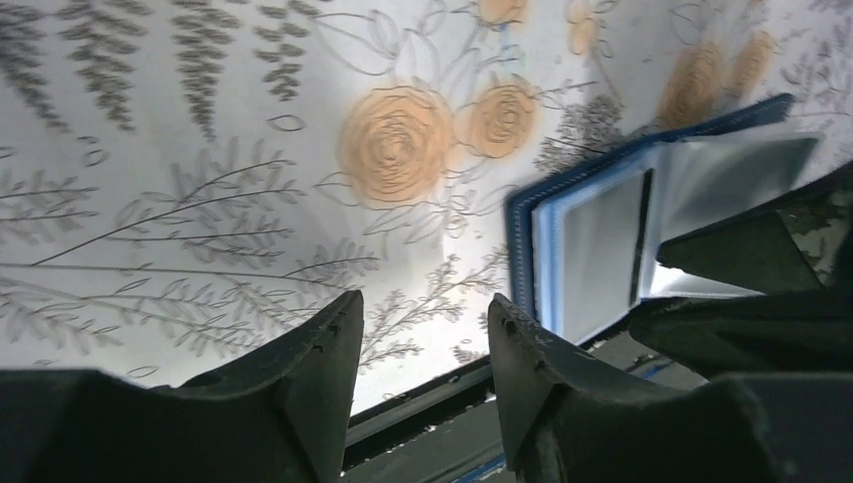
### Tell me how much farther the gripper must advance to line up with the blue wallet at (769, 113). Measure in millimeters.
120 mm.

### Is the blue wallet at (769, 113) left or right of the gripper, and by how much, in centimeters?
18.4 cm to the right.

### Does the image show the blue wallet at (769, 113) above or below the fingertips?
Above.

